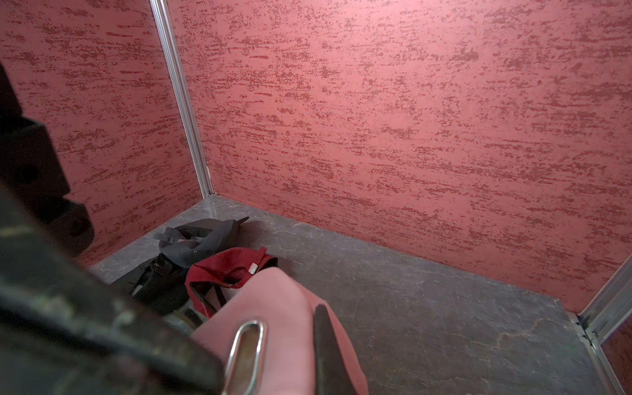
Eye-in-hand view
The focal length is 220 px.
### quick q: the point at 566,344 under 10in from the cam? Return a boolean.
false

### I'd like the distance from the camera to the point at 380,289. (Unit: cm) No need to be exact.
54

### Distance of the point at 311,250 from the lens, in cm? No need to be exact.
65

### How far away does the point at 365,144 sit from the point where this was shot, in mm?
560

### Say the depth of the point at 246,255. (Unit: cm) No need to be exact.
53

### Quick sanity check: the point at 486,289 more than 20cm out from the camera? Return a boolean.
true

